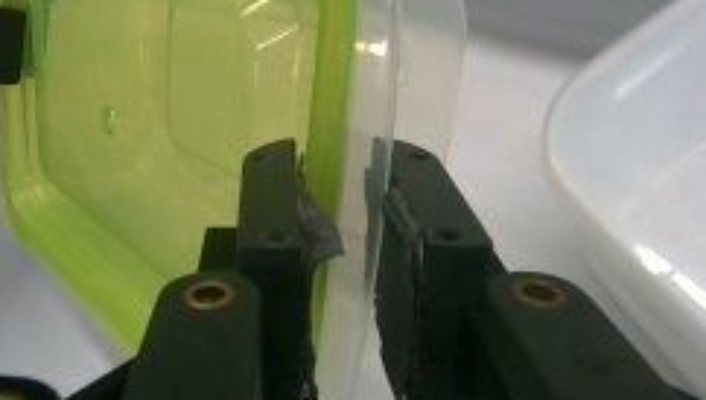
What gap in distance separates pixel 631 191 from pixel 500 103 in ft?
0.208

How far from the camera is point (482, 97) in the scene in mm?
271

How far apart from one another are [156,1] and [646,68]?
0.126 m

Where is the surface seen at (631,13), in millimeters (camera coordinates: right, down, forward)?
(111, -76, 264)

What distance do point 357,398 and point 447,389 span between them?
15.3 cm

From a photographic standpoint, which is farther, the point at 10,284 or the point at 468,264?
the point at 10,284

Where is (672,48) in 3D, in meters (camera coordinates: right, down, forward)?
(0.081, -0.039, 0.169)

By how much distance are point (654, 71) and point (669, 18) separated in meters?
0.017

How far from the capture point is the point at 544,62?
268mm

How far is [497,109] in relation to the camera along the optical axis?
0.871 feet

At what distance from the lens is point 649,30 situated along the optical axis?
6.84 inches

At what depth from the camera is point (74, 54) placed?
0.582 ft

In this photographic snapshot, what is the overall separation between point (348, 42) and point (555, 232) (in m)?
0.170

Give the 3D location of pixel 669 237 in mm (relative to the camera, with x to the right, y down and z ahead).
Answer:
(100, 12, 216)

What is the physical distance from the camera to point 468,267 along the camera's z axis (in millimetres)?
73

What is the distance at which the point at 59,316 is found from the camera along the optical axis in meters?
0.299

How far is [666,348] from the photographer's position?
0.200 m

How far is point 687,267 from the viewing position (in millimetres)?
210

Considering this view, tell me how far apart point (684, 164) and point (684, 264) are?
0.037 m
